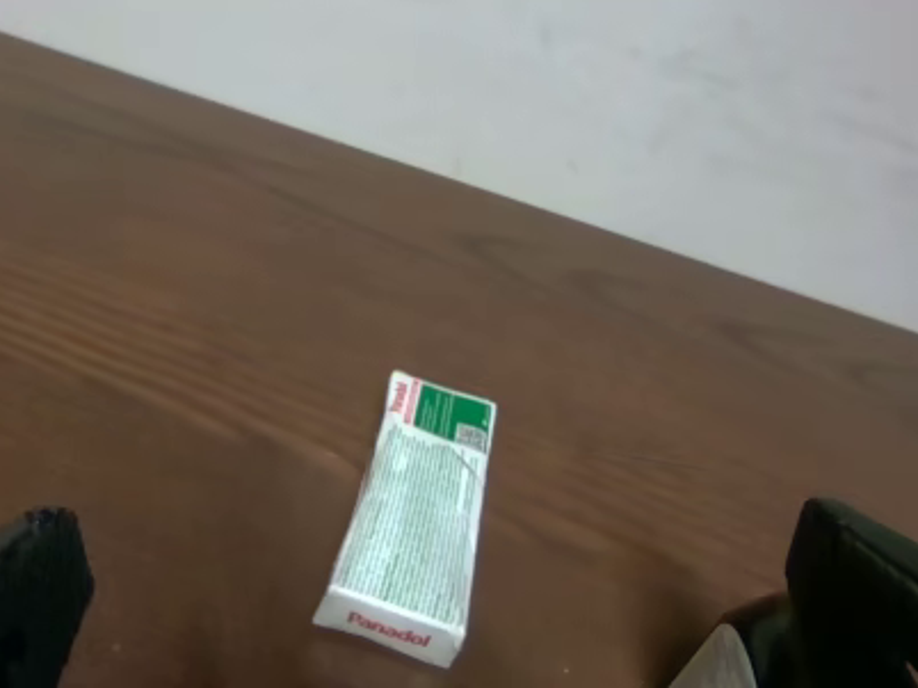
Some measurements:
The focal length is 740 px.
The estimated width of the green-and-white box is 0.04 metres.
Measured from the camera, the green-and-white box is 0.25 metres away.
